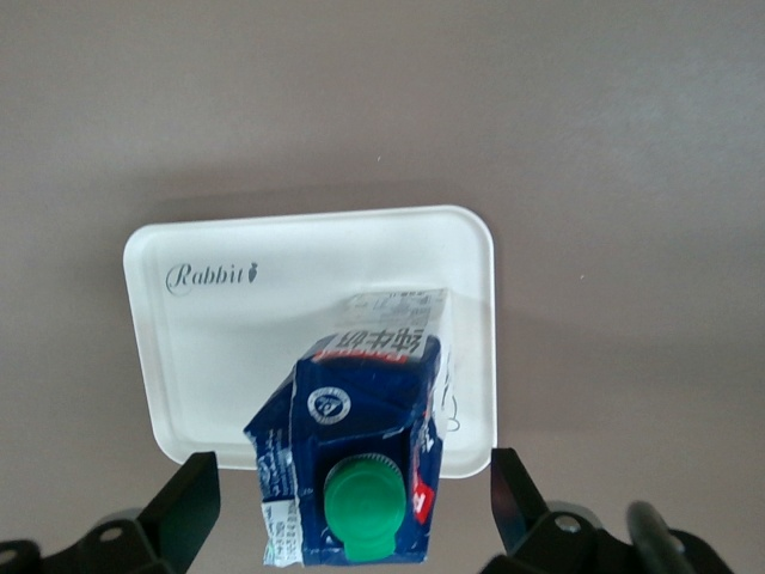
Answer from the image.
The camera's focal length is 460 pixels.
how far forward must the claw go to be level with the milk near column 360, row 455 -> 13 mm in the pointing direction.
